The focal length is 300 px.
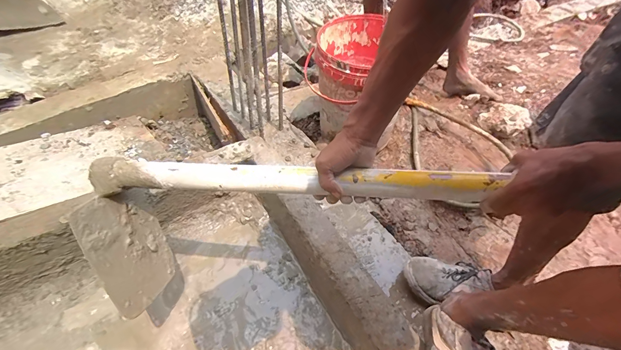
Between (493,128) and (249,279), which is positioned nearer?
(249,279)

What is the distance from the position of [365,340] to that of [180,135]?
3.743 feet

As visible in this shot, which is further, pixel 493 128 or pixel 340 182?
pixel 493 128

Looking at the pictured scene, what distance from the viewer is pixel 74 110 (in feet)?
3.649

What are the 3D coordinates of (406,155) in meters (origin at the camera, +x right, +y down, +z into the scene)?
(0.343, -0.069, 1.060)

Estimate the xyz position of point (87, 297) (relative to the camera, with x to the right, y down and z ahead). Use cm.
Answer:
(-53.8, 29.5, 71.5)

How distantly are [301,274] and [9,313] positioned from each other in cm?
67.3

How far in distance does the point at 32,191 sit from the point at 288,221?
0.810m

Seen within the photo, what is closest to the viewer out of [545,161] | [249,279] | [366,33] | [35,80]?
[545,161]

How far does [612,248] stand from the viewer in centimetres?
76.1

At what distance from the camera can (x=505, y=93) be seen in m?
1.190

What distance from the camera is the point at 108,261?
0.475 metres

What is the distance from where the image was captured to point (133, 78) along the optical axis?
4.089ft

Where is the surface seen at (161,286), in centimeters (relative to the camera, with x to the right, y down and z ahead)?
(-27.8, 20.9, 55.3)

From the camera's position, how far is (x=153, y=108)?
1291 millimetres

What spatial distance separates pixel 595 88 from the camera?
0.404m

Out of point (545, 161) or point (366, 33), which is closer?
point (545, 161)

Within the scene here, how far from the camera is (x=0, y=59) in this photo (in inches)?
50.89

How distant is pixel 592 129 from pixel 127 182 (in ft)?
2.271

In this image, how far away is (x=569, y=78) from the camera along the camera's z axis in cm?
119.6

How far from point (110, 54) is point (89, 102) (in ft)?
1.388

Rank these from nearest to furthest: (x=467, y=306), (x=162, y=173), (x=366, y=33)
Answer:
(x=162, y=173), (x=467, y=306), (x=366, y=33)

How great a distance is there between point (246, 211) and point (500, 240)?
0.731 meters
